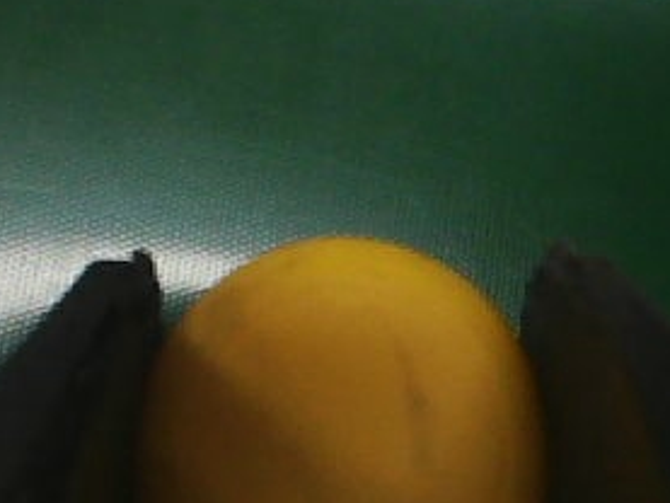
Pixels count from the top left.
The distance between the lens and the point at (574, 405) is 11.2 centimeters.
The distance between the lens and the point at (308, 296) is 11.9 centimeters.
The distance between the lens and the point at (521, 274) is 19.2 centimeters.
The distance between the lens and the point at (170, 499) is 11.7 centimeters.
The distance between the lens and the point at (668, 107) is 19.8 centimeters.
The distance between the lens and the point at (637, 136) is 19.6 centimeters.
